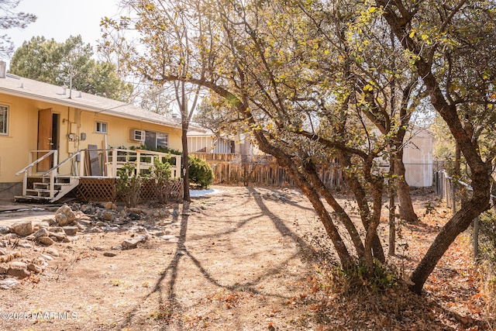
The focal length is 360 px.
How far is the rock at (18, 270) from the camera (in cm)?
460.2
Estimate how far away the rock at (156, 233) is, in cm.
793.4
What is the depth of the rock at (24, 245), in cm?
558.2
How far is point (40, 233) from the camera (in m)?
6.059
